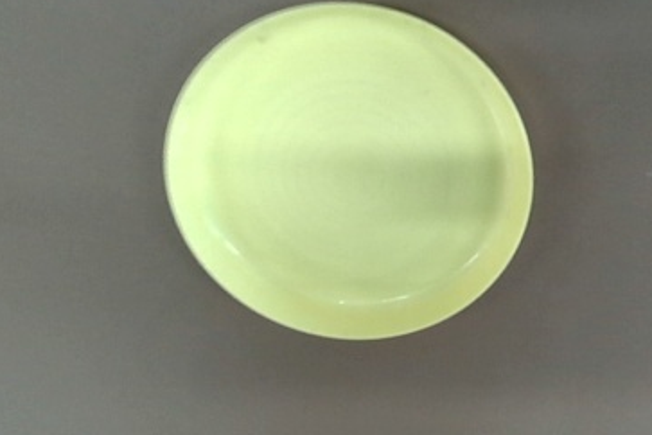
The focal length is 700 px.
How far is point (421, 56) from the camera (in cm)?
33.5
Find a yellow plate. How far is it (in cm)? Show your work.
Pixel: (351, 159)
Edges: (166, 171), (530, 171)
Span in the image = 530 − 166 = 364 px
Actual span ≈ 18.7 cm
Depth = focal length × actual span / span in the image = 700 × 18.7 / 364 = 36.0 cm
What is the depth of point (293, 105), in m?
0.35
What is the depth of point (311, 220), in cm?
37.6
